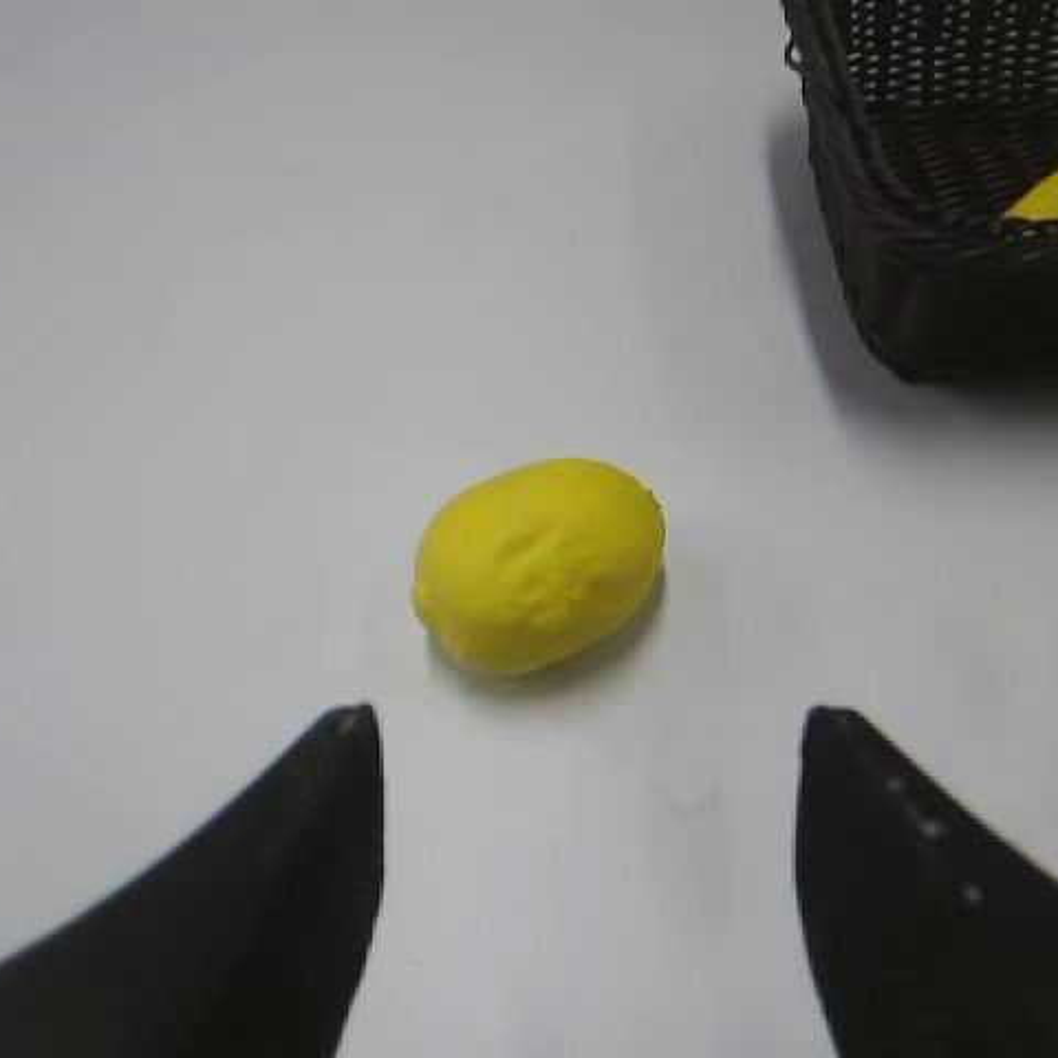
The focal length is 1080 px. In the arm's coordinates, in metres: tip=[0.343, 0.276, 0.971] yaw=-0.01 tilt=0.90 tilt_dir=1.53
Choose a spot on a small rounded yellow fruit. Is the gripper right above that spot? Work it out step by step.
Small rounded yellow fruit: at (538, 565)
Spot straight below the gripper: (538, 1013)
Offset right in the picture ≈ -0.005 m
Offset up in the picture ≈ 0.115 m
Picture right, in the arm's axes = (cos(yaw), sin(yaw)) = (cos(-0.01), sin(-0.01)) = (1.000, -0.010)
Picture up, in the arm's axes = (-sin(yaw), cos(yaw)) = (0.010, 1.000)
Move = offset right * picture right + offset up * picture up = -0.005 * (1.000, -0.010) + 0.115 * (0.010, 1.000) = (-0.004, 0.115) m
New position = tip + move = (0.343, 0.276) + (-0.004, 0.115) = (0.339, 0.391) m
Length of the move = sqrt((-0.004)^2 + 0.115^2) = 0.115 m
Lined up (within 0.02 m)? 0.115 >= 0.02, so no
